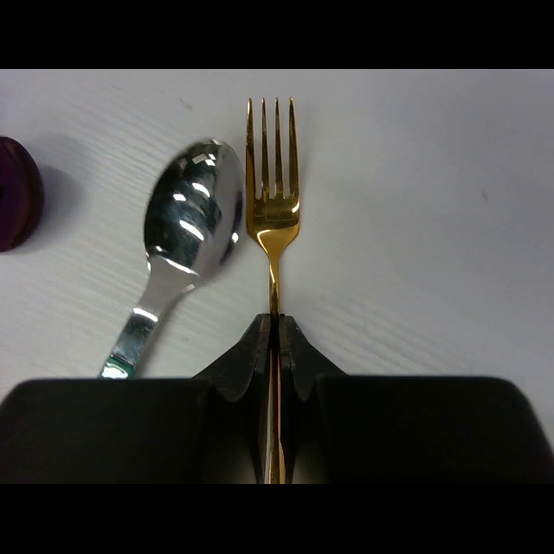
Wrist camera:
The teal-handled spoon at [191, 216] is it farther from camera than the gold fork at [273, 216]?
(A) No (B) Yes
A

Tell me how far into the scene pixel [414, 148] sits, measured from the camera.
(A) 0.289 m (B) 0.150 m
B

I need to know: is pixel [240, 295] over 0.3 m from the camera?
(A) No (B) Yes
A

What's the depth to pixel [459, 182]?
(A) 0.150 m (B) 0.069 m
A

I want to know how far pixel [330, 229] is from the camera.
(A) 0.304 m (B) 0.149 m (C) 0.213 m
B

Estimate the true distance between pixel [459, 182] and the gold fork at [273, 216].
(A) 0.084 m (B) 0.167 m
A

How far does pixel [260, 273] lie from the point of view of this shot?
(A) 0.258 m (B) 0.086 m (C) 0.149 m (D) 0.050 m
C

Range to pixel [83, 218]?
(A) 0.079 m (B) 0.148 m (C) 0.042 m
B

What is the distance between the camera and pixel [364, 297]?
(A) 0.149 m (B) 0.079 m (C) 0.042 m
A

